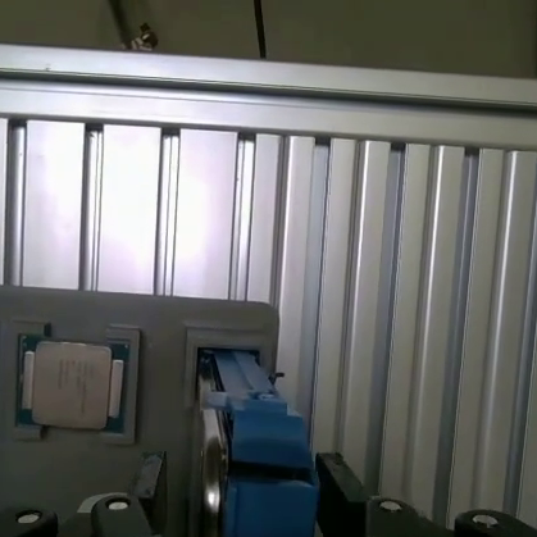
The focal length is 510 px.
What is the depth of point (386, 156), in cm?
26.2
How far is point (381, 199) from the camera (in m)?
0.264
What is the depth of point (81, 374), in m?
0.244
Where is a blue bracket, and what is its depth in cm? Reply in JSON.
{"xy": [272, 487], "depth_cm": 11.3}
